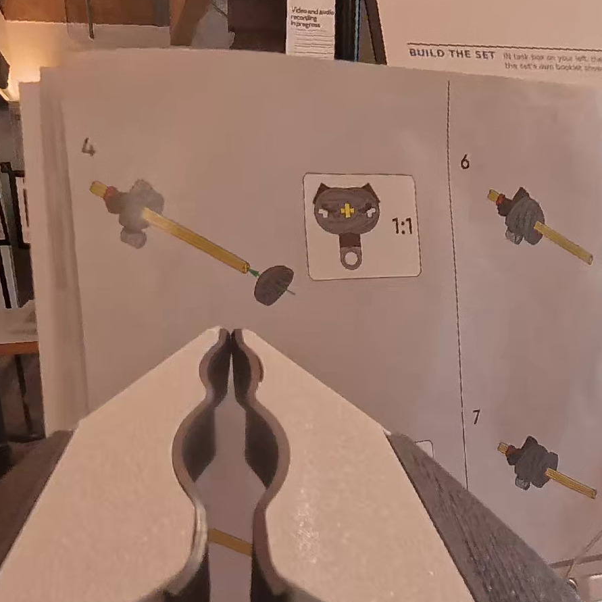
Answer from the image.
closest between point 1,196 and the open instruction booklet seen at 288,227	The open instruction booklet seen at 288,227
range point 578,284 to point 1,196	255.2 centimetres
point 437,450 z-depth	19.6 centimetres
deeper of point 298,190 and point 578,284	Point 578,284
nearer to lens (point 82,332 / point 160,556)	Point 160,556
